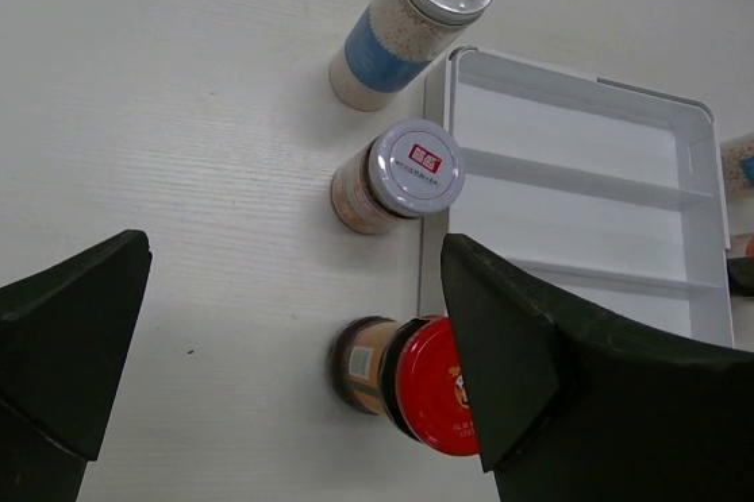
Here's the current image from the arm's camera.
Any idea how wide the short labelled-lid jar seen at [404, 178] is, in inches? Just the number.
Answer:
2.2
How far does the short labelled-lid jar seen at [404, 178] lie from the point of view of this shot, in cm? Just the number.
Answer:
32.3
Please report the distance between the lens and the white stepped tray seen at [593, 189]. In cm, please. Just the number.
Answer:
46.6
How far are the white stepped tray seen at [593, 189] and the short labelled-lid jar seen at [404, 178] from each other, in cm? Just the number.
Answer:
24.0
